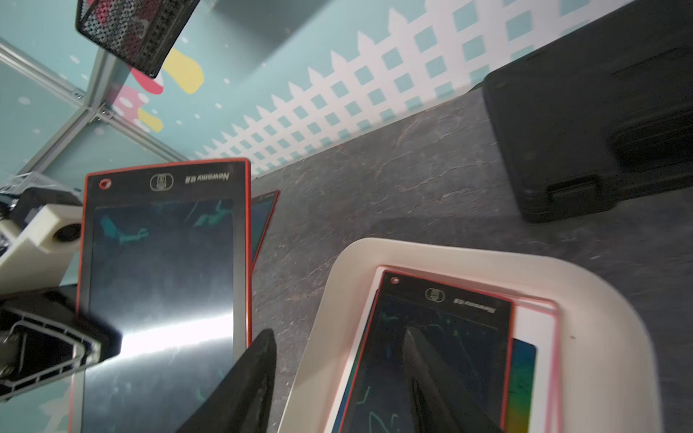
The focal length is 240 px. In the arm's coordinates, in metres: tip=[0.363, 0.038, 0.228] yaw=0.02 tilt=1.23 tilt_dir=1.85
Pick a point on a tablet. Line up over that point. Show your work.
Tablet: pixel (164, 271)
Spot straight below the gripper: (474, 393)
Offset right in the image ≈ -0.154 m
Offset up in the image ≈ 0.063 m
Image right, in the arm's axes = (cos(yaw), sin(yaw)) = (cos(0.02), sin(0.02)) = (1.000, 0.020)
Image up, in the arm's axes = (-sin(yaw), cos(yaw)) = (-0.020, 1.000)
Move = offset right · image right + offset up · image up = -0.154 · (1.000, 0.020) + 0.063 · (-0.020, 1.000) = (-0.155, 0.060) m
New position = tip + move = (0.363, 0.038) + (-0.155, 0.060) = (0.208, 0.098) m
Distance to move = √((-0.155)² + 0.060²) = 0.166 m
Lined up before moving (within 0.02 m)? 0.166 ≥ 0.02, so no
